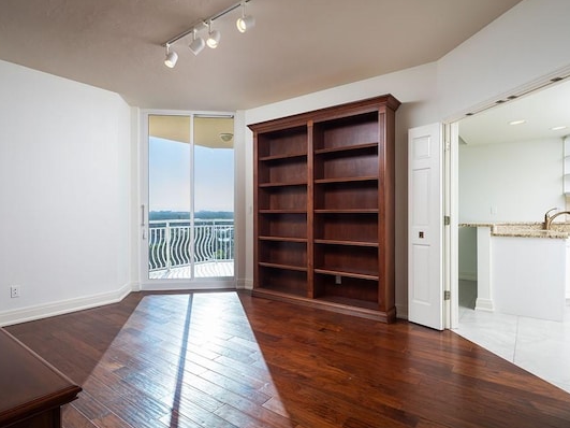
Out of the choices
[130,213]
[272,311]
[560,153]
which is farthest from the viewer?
[560,153]

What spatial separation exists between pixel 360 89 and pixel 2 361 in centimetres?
393

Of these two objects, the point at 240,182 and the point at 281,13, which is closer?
the point at 281,13

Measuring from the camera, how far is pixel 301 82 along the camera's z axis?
3812 millimetres

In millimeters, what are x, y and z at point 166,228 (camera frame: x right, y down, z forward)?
(-1836, 225, 4806)

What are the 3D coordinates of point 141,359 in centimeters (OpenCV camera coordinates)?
(-112, 113, 239)

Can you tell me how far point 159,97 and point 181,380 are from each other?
3511 millimetres

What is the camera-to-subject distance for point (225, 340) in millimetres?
2826

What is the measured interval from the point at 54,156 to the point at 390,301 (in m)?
4.06

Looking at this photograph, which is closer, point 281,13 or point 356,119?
point 281,13

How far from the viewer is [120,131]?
4.25 m

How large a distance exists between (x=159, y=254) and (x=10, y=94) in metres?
2.64

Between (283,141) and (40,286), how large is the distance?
11.3ft

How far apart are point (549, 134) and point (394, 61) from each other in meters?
3.71

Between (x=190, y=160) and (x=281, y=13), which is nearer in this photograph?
(x=281, y=13)

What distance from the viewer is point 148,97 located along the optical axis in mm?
4158

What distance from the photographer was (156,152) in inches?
184

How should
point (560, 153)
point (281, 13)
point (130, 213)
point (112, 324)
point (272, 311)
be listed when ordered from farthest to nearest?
point (560, 153) > point (130, 213) > point (272, 311) > point (112, 324) > point (281, 13)

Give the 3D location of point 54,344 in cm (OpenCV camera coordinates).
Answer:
(-200, 113, 262)

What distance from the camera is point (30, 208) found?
128 inches

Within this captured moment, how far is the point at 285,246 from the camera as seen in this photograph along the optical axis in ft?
14.9

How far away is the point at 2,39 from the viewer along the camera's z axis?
2.66m

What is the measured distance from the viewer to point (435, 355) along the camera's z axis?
2.63 m
